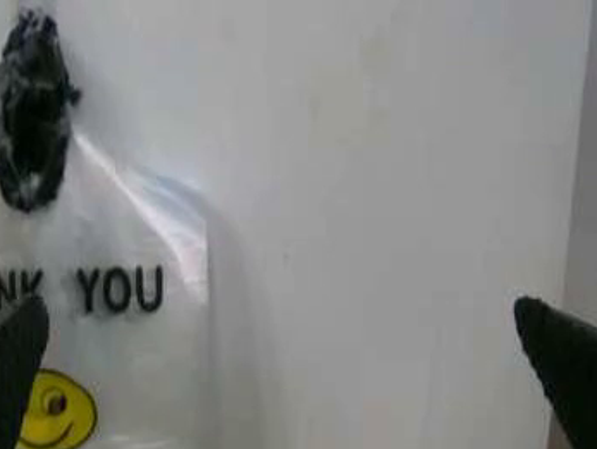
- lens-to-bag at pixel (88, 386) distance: 473 mm
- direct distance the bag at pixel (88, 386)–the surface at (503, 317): 392 mm
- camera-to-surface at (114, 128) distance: 512 mm
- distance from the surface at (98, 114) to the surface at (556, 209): 434 mm
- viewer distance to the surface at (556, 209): 566 mm
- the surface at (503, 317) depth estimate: 560 mm
